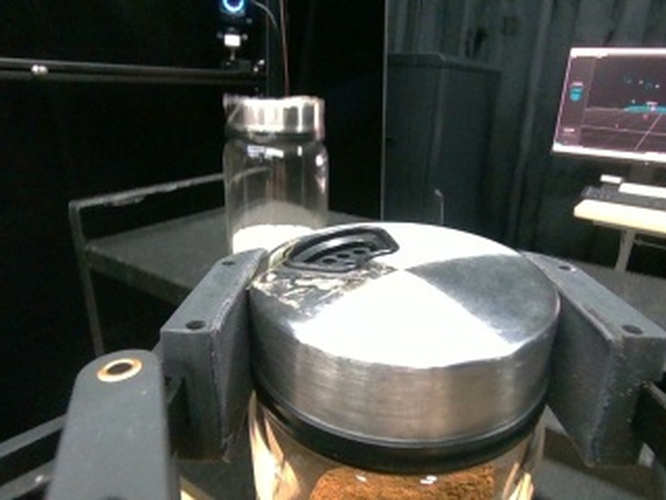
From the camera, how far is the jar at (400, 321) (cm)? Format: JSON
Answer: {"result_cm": 7.1}
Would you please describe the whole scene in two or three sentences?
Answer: A gripper with dark jaws is around a clear shaker jar that has a shiny metal lid and holds a brown, powdery substance. Behind it, a similar jar with white contents stands by a dark surface. The background is mostly dark, with a lit computer screen and a keyboard on a light-coloured desk to the right.
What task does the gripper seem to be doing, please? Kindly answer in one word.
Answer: Grasping
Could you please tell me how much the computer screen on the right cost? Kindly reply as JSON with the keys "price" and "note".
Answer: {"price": null, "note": "The price of the screen can't be told from the photo."}
